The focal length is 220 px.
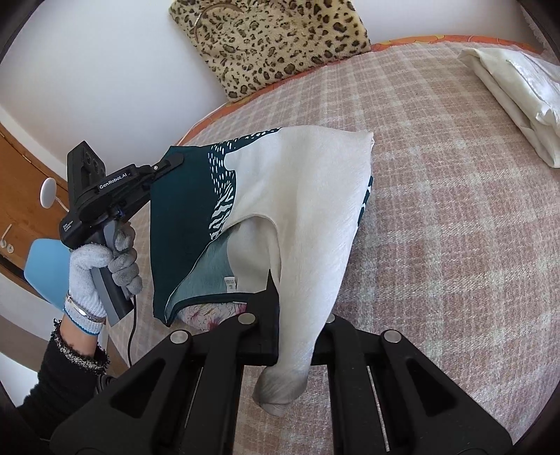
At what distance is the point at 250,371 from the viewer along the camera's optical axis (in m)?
0.14

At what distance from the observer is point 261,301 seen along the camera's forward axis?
0.304 feet

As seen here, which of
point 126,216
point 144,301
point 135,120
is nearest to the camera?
point 126,216

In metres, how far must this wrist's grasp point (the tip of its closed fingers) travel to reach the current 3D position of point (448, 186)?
0.14

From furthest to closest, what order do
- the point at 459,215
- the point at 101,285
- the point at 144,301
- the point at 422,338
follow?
the point at 144,301
the point at 101,285
the point at 459,215
the point at 422,338

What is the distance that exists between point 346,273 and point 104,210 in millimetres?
244

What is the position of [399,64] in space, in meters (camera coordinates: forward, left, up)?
(0.221, -0.174, 0.233)

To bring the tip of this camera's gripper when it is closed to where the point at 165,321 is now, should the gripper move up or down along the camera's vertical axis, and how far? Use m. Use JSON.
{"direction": "down", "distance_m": 0.083}

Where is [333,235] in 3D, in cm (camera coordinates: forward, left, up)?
(9.6, -2.3, -0.6)

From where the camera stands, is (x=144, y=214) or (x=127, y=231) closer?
(x=127, y=231)

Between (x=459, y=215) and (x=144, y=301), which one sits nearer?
(x=459, y=215)

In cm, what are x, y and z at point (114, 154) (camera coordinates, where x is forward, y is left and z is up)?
(89.3, 93.1, 36.8)

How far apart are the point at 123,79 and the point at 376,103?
0.81 metres

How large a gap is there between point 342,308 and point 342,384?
9.5 cm

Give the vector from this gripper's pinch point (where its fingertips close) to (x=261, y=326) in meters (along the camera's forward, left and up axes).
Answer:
(-0.051, 0.009, -0.005)

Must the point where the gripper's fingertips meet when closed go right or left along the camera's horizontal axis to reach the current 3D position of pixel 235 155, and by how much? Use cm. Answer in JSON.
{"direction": "left", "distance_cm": 4.7}

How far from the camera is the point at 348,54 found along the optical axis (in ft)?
1.01

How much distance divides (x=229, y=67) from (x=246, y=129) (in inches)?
8.79

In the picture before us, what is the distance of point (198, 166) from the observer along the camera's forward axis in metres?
0.22

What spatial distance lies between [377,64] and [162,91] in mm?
647

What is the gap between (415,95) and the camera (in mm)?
183

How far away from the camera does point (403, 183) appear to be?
153 millimetres

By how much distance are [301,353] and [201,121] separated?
644mm

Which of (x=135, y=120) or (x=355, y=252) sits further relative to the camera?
(x=135, y=120)

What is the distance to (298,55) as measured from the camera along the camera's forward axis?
1.116 feet

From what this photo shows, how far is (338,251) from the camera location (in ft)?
0.31

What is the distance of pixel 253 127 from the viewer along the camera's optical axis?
33.5 cm
